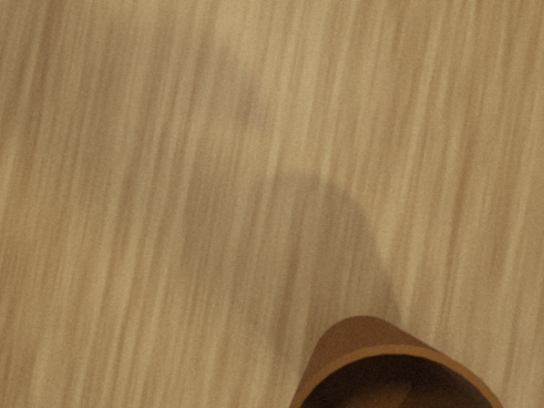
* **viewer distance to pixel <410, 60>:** 29.9 centimeters
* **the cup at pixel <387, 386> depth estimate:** 29.5 centimeters
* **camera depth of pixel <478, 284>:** 29.6 centimeters
